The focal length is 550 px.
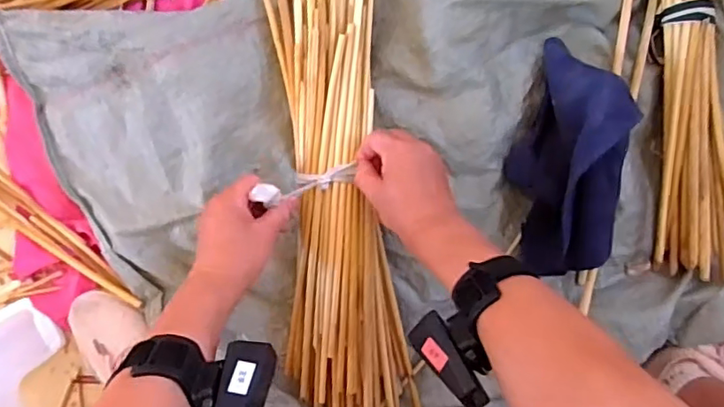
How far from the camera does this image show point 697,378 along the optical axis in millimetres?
514

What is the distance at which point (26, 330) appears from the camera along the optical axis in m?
0.619

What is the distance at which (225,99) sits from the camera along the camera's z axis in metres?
0.574

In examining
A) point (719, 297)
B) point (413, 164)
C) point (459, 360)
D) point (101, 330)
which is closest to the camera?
point (459, 360)

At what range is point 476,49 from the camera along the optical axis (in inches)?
21.65

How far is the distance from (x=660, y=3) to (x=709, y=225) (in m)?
0.233

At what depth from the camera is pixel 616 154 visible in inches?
19.86

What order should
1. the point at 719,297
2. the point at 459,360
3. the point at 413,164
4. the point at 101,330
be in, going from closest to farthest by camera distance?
the point at 459,360, the point at 413,164, the point at 719,297, the point at 101,330

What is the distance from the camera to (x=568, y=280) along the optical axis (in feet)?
1.899

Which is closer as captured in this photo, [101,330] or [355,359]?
[355,359]

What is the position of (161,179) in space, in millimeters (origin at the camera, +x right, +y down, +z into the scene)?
(-203, -26, 588)

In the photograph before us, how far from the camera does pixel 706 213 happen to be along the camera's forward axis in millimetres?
530

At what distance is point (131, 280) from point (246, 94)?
230 mm

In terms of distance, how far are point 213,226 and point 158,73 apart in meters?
0.189

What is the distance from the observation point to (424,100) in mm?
572

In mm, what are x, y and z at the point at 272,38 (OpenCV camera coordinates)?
(-89, -167, 562)

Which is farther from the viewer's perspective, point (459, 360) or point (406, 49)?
point (406, 49)

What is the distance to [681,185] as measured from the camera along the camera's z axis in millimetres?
536

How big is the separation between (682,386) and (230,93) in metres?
0.533

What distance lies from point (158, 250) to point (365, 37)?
0.305m

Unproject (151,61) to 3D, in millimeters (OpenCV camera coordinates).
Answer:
(-205, -140, 563)

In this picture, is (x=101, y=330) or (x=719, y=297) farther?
(x=101, y=330)

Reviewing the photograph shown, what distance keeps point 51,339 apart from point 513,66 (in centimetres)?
58.5
